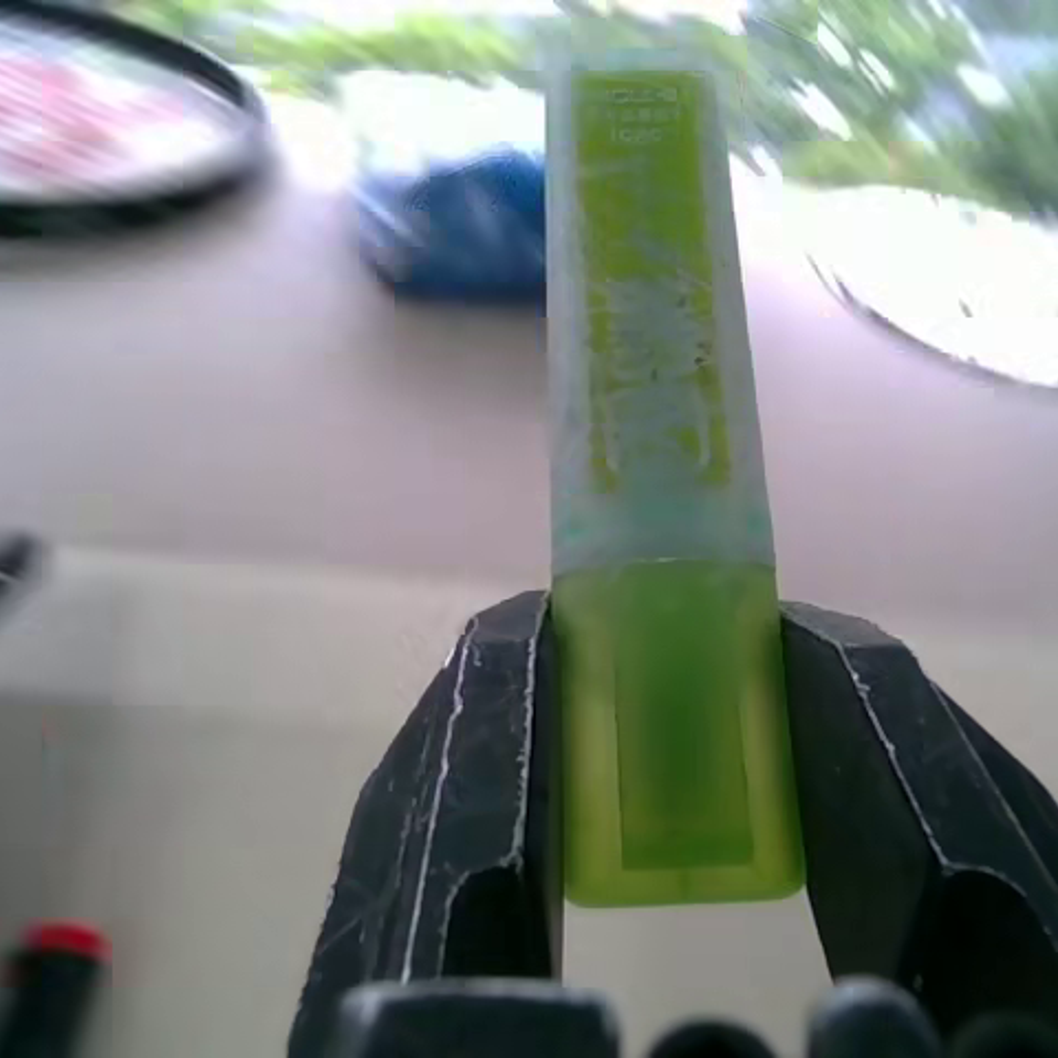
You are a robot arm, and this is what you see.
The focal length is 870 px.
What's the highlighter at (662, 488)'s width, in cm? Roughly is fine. roughly 2 cm
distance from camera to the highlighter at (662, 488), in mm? roughly 93 mm
